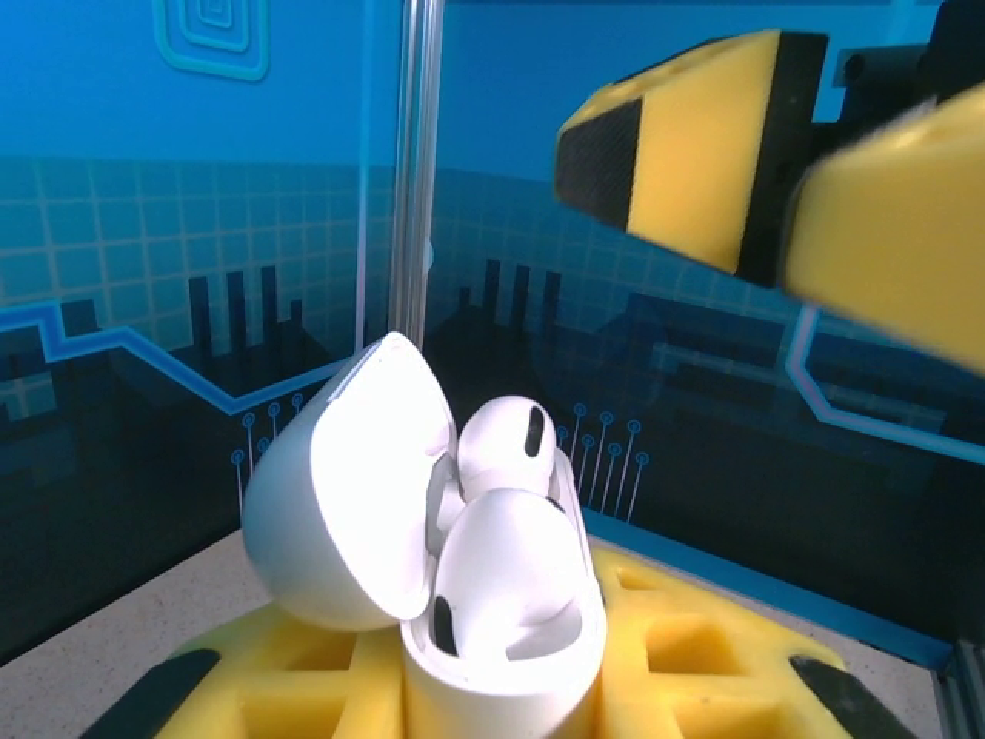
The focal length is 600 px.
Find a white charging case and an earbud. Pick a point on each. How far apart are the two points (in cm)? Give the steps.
White charging case: pixel (350, 501), depth: about 5.3 cm
Earbud: pixel (508, 442), depth: about 8.4 cm
Difference across the image: about 1.5 cm
Depth difference = 8.4 - 5.3 = 3.1 cm
Total distance = sqrt(difference across the image^2 + depth difference^2) = sqrt(1.5^2 + 3.1^2) = 3.4 cm
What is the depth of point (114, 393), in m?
0.528
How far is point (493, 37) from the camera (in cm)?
70.5
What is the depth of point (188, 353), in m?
0.585
